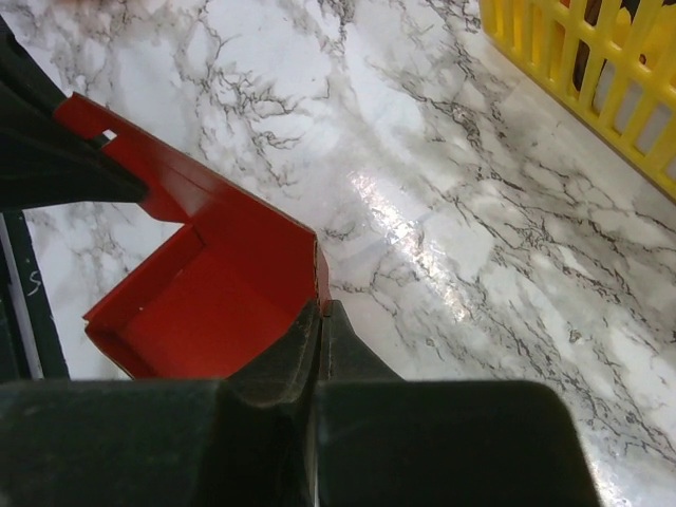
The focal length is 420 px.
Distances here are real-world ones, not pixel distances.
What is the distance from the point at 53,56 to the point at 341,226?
34.0 cm

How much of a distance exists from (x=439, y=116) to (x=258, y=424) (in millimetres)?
245

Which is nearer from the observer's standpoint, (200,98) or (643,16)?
(643,16)

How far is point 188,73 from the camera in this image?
32.5 cm

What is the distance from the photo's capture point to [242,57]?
313 mm

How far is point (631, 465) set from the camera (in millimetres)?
182

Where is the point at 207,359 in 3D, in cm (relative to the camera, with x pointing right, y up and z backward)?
(-7.7, -6.0, -23.7)

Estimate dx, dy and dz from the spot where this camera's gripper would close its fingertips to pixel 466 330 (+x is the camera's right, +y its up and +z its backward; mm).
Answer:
(72, -19, -67)

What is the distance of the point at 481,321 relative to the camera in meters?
0.21

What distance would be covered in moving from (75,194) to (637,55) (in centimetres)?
25.1

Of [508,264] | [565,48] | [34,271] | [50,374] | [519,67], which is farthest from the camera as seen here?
[34,271]

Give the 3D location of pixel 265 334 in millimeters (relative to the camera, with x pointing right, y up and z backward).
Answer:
(-43, -45, -238)

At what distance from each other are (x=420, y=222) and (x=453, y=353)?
7.5 cm

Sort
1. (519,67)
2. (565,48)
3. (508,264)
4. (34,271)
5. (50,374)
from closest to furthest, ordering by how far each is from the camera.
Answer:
(565,48) → (508,264) → (519,67) → (50,374) → (34,271)

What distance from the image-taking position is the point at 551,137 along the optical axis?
232 millimetres

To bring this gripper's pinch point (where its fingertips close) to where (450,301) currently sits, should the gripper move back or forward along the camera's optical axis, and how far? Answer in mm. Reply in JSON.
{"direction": "forward", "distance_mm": 73}

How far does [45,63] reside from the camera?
0.38 m

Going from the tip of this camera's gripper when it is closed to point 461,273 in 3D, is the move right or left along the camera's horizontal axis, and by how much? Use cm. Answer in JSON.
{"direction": "right", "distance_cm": 7.1}

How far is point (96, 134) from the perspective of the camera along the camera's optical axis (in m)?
0.19

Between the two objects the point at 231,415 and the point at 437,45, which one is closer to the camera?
the point at 231,415

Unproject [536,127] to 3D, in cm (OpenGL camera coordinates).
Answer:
(11.2, 7.4, -23.6)

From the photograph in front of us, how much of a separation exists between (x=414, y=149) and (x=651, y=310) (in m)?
0.15

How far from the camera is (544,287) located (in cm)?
21.2

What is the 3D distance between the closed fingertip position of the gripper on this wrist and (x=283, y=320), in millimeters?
94

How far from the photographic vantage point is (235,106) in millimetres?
302

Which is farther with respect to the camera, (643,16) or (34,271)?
(34,271)

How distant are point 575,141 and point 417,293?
121 mm
